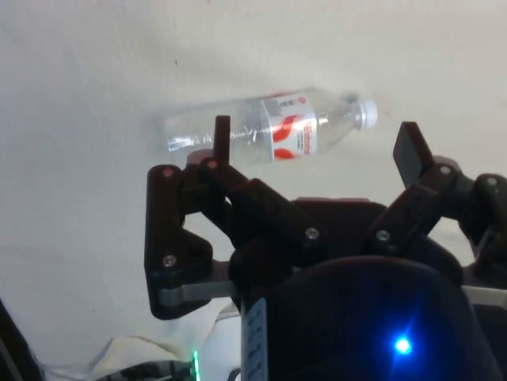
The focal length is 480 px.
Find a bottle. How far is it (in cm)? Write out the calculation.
Position in the image: (295, 125)
Opposite edges: (167, 145), (376, 111)
Size in the image = √((376 − 167)² + (145 − 111)²) = 212 px
True size ≈ 22.4 cm
Distance = focal length × true size ÷ size in the image = 480 × 22.4 ÷ 212 = 50.7 cm
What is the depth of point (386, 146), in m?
0.612
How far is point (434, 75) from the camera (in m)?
0.547
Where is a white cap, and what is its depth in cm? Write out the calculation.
Position in the image: (368, 106)
Opposite edges: (367, 100), (369, 129)
Size in the image = √((369 − 367)² + (129 − 100)²) = 29 px
True size ≈ 3.0 cm
Distance = focal length × true size ÷ size in the image = 480 × 3.0 ÷ 29 = 49.7 cm
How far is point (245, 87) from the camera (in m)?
0.515
